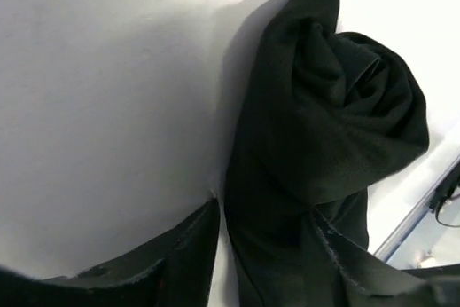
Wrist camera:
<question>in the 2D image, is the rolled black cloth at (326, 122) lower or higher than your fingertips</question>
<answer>Higher.</answer>
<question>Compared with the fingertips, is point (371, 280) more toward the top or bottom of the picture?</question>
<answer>Bottom.</answer>
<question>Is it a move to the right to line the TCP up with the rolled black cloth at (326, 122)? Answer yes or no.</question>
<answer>Yes.</answer>
